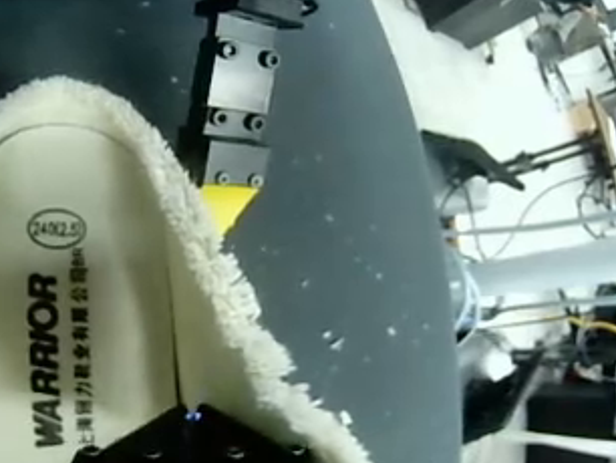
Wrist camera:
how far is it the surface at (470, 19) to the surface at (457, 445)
around 208.0 cm
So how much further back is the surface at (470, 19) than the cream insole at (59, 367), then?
around 171.4 cm
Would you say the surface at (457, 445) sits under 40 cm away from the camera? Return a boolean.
true
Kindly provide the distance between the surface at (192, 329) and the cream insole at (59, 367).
around 4.0 cm
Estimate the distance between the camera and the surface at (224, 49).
around 11.3 cm
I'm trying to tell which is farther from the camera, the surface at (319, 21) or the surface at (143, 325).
the surface at (319, 21)
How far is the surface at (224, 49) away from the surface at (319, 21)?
around 16.2 cm
